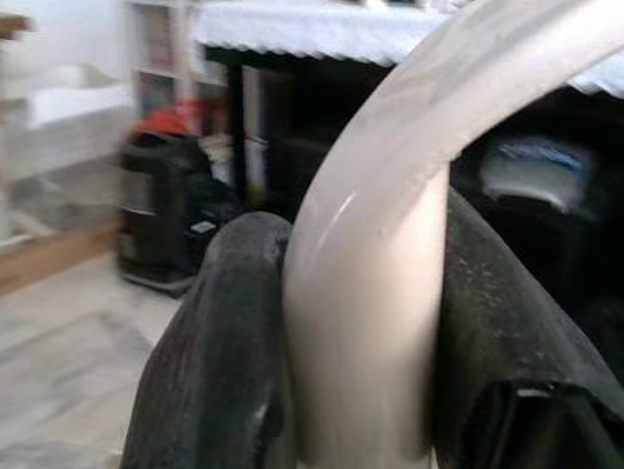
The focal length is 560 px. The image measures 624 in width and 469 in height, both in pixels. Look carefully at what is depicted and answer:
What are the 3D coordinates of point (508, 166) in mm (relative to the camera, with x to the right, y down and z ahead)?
(349, -123, 1021)

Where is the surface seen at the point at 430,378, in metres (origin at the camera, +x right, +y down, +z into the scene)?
(0.015, 0.018, 0.071)

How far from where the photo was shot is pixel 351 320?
64mm

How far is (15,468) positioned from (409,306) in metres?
1.100

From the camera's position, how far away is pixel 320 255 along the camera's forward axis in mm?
63

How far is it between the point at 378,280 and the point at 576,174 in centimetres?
103.0

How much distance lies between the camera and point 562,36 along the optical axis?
3.61 inches

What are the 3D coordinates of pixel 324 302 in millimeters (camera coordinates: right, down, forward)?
(1, 8, 64)

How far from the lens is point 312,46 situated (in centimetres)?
121.9

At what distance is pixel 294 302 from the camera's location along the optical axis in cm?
6.7

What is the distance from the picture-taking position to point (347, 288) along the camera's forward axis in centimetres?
6.3

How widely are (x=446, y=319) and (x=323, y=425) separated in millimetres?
21

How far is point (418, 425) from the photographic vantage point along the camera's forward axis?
0.073 m

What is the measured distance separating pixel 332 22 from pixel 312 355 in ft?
3.954

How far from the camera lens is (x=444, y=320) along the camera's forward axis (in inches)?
2.71

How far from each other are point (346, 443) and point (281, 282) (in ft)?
0.076

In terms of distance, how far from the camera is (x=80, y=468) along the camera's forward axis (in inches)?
37.43
